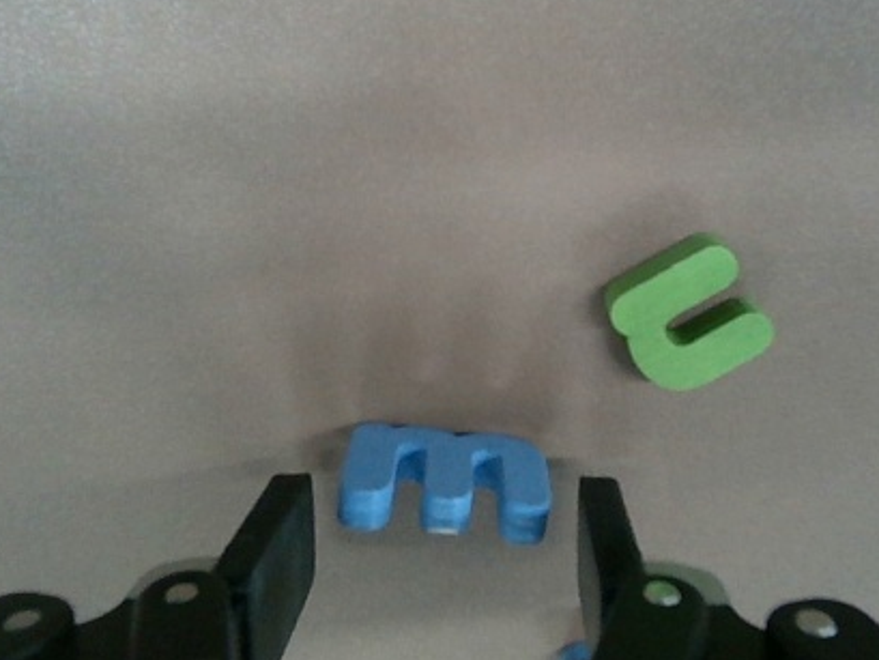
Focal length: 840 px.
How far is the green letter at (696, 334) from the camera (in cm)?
15.0
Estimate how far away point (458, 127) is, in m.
0.144
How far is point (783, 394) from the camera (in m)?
0.159
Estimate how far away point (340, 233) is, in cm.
14.9
